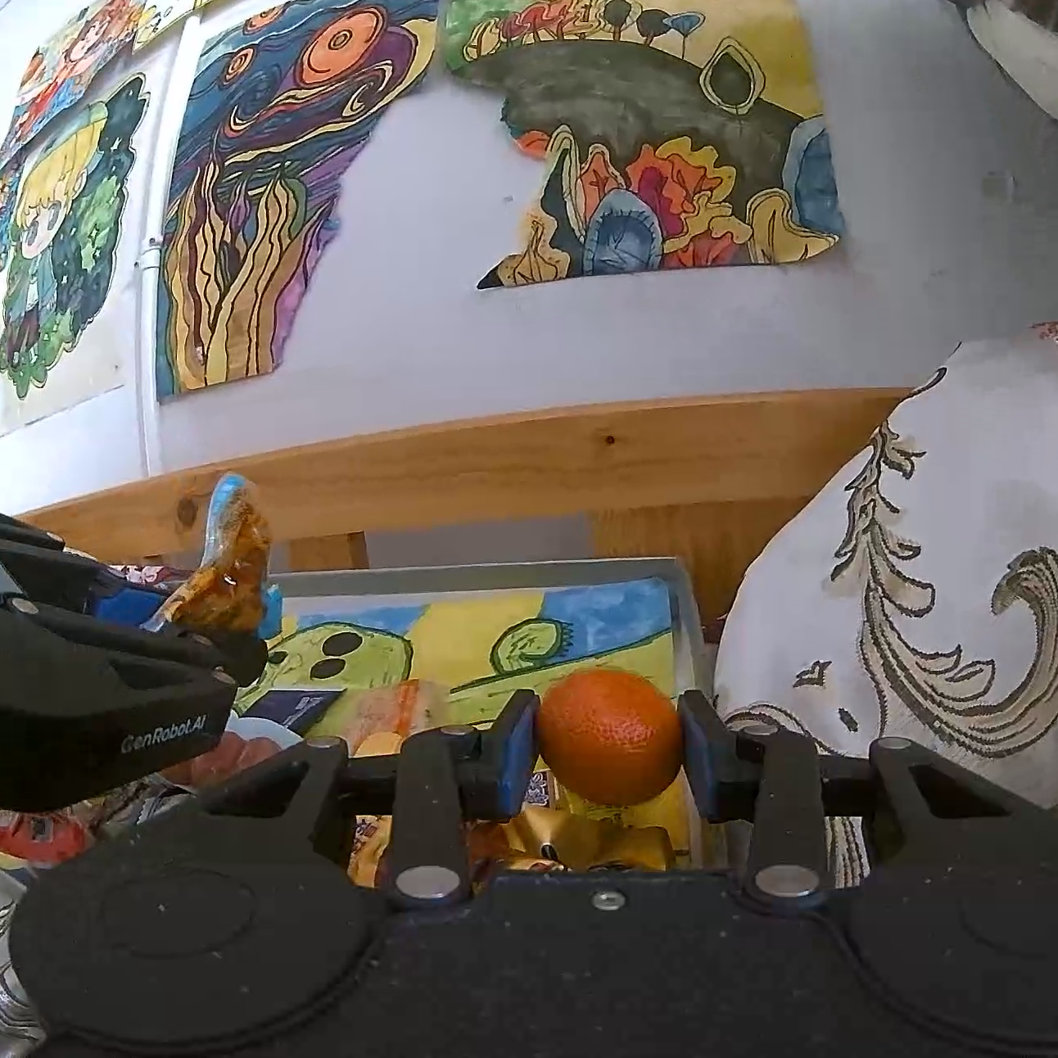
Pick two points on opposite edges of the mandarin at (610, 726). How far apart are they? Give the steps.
True span: about 3.1 cm
Edge pixels: (610, 668), (610, 808)
Span in the image = 808 - 668 = 140 px
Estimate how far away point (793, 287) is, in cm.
34.7
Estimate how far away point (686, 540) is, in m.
0.314
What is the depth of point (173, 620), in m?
0.149
